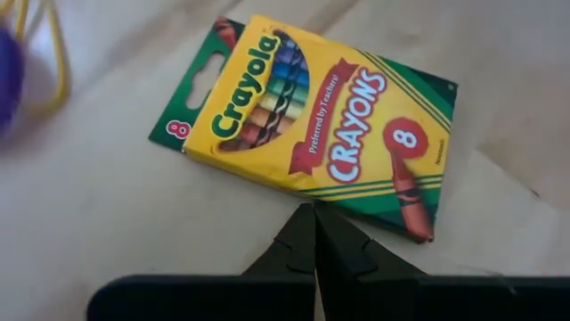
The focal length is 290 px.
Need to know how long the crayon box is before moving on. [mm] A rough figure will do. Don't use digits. one hundred ten millimetres
